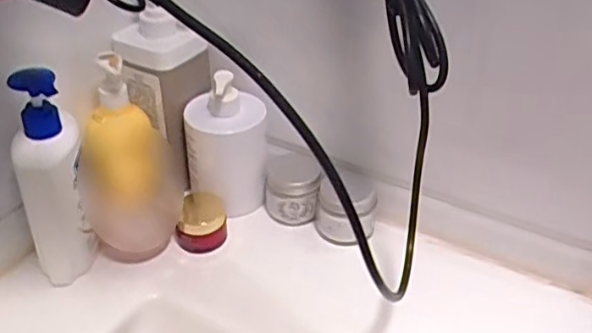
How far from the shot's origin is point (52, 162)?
1.730ft

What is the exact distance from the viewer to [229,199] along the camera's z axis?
681 millimetres

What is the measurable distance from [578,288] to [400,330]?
191mm

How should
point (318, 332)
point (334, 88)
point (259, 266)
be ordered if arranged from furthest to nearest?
point (334, 88)
point (259, 266)
point (318, 332)

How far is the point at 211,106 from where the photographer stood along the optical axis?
2.126 ft

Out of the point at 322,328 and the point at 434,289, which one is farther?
the point at 434,289

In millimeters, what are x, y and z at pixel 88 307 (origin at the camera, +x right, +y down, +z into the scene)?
(-196, 133, 595)

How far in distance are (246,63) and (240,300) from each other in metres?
0.300

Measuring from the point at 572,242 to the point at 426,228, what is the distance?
0.456 feet

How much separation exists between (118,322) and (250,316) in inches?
4.83

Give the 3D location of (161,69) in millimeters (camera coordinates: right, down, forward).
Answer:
(-138, -100, 646)

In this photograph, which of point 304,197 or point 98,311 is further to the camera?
point 304,197

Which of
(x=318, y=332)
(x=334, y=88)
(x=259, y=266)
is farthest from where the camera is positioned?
(x=334, y=88)

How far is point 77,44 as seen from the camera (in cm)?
63.3

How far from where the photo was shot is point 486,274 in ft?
2.095

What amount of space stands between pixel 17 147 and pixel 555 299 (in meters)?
0.514

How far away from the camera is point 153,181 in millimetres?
657

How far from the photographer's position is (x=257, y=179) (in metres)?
0.664

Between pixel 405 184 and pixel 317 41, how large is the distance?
0.173 metres

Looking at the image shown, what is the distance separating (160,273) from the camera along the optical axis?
2.023 ft

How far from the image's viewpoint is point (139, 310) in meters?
0.589

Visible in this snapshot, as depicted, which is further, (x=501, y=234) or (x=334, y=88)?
(x=334, y=88)

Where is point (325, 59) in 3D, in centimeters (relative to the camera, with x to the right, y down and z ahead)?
(3.1, -11.3, 66.9)
